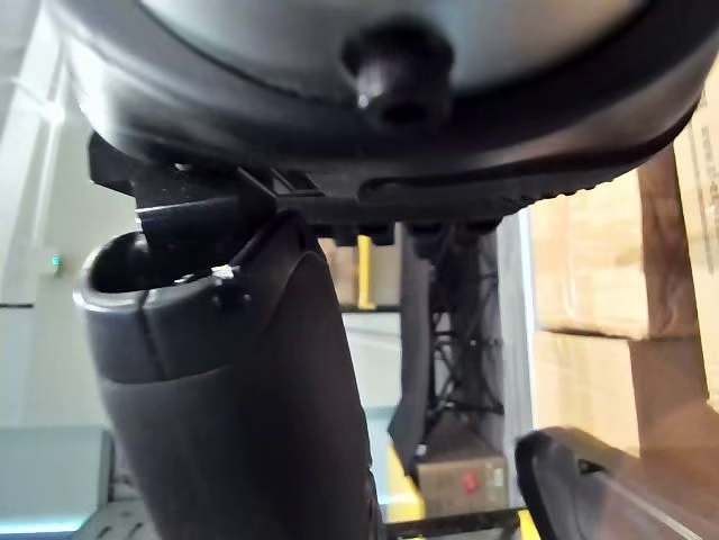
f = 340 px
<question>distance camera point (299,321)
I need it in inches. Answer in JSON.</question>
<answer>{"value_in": 2.6}</answer>
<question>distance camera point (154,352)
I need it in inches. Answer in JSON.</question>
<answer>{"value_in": 2.0}</answer>
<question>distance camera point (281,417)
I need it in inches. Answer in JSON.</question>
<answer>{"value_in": 2.4}</answer>
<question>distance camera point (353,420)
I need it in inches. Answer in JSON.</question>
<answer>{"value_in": 3.1}</answer>
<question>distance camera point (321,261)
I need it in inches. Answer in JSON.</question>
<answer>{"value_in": 3.1}</answer>
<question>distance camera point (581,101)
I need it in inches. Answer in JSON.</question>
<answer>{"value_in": 1.9}</answer>
